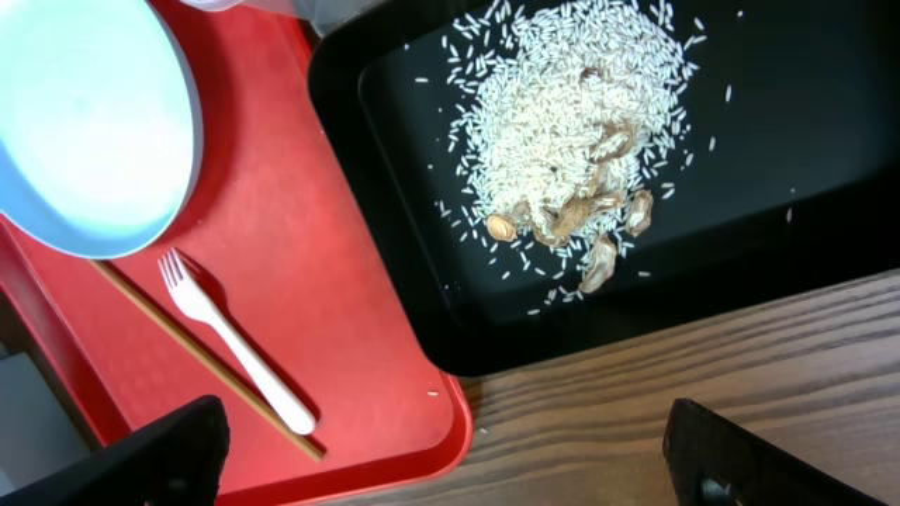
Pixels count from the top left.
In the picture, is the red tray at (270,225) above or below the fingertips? The red tray at (270,225) appears above the fingertips in the picture.
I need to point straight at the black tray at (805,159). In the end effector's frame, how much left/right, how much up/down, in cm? Go 17.2 centimeters to the right and 2.1 centimeters up.
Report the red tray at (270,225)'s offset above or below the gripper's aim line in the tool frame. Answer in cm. The up/down offset of the red tray at (270,225) from the tool axis, in the tool frame, is 3.3 centimeters down.
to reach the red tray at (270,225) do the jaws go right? no
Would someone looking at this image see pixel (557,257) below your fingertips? No.
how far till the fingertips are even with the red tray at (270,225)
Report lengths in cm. Something like 19.5 centimeters.
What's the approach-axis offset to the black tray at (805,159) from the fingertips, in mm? 146 millimeters along the approach axis.
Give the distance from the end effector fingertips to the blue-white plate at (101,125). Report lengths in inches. The blue-white plate at (101,125) is 12.4 inches away.
